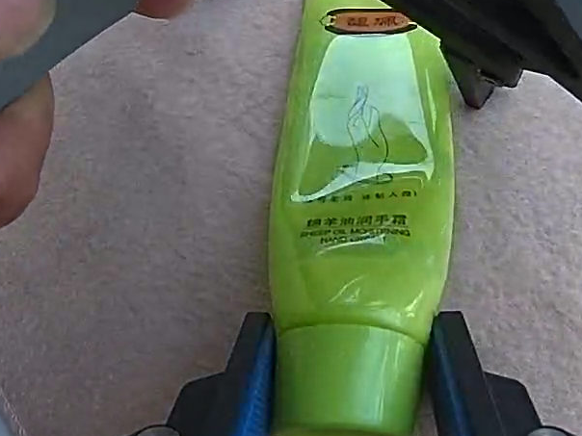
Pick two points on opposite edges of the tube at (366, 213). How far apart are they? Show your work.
True size ≈ 4.0 cm
Opposite edges: (270, 205), (454, 222)
Size in the image = √((454 - 270)² + (222 - 205)²) = 185 px
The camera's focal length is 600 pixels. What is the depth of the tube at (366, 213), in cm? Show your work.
Distance from the camera = focal length · true size / size in the image = 600 · 4.0 / 185 = 13.0 cm
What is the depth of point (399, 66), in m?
0.152
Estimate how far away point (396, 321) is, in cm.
11.1
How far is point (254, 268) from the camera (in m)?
0.144
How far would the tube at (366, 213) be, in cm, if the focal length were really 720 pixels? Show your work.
Distance from the camera = focal length · true size / size in the image = 720 · 4.0 / 185 = 15.6 cm
